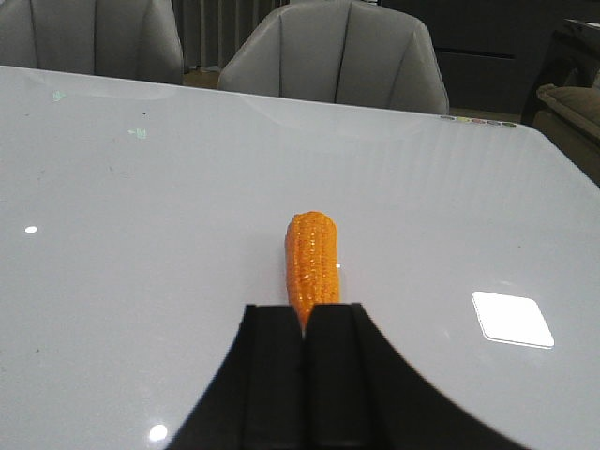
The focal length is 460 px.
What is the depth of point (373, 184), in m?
0.586
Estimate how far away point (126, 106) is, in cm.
75.8
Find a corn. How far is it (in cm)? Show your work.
Location: (312, 262)
Endpoints: (286, 272), (339, 269)
Size in the image = sqrt((339 - 286)^2 + (272 - 269)^2) = 53 px
True size ≈ 4.1 cm
Distance from the camera = focal length * true size / size in the image = 460 * 4.1 / 53 = 35.6 cm
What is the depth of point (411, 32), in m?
0.974
